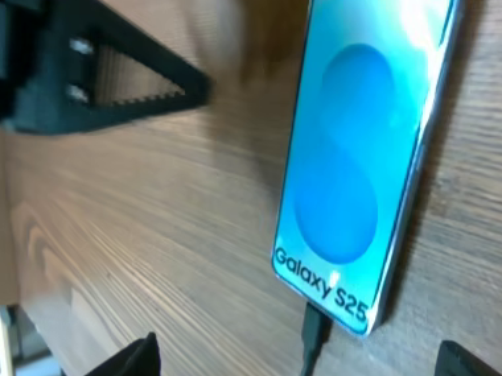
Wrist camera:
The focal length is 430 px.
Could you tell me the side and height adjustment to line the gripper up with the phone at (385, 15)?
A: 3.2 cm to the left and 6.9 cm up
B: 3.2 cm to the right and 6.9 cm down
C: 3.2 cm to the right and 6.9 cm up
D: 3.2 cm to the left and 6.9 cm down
C
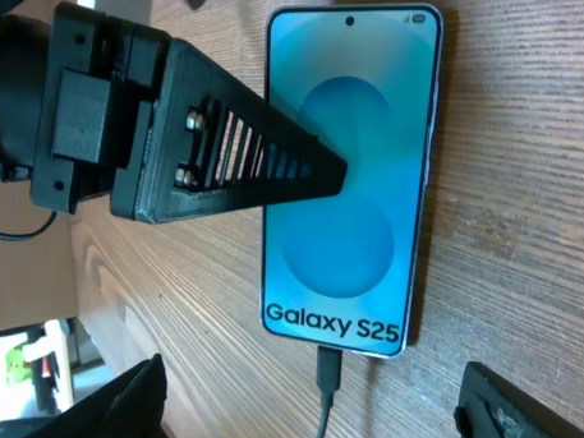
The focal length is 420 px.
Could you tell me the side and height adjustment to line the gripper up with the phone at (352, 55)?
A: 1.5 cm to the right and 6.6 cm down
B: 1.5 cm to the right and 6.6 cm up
B
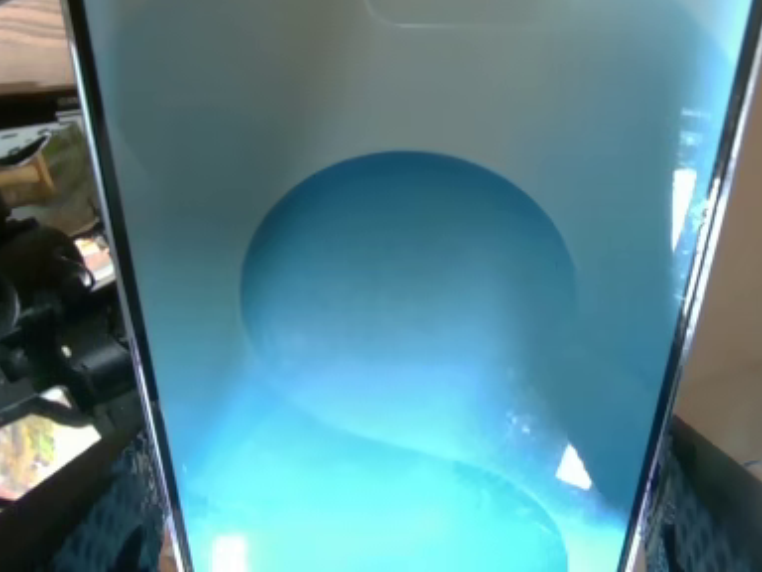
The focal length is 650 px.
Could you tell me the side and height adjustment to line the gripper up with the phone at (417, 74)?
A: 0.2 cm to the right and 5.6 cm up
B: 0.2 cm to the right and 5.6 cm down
A
